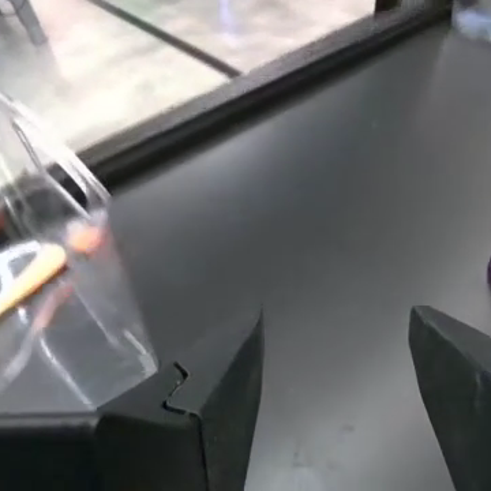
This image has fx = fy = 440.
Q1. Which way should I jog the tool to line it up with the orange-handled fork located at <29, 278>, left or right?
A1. left

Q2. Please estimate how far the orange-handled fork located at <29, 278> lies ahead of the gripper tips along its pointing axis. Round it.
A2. 13 centimeters

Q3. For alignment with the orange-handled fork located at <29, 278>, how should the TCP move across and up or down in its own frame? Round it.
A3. 16 centimeters to the left; 5 centimeters down

